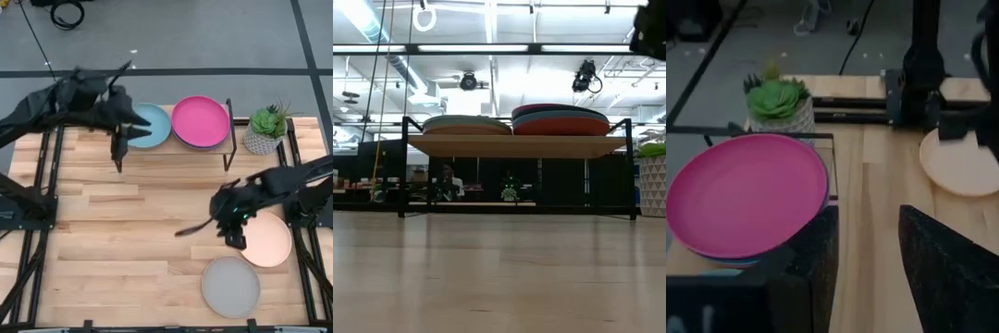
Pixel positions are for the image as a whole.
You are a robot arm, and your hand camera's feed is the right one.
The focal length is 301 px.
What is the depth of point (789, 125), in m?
0.546
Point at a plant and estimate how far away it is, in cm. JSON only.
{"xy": [775, 97], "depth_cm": 53.4}
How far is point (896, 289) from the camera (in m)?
0.481
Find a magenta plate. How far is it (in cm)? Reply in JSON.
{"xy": [748, 193], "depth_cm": 38.4}
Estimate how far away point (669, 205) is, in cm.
35.0
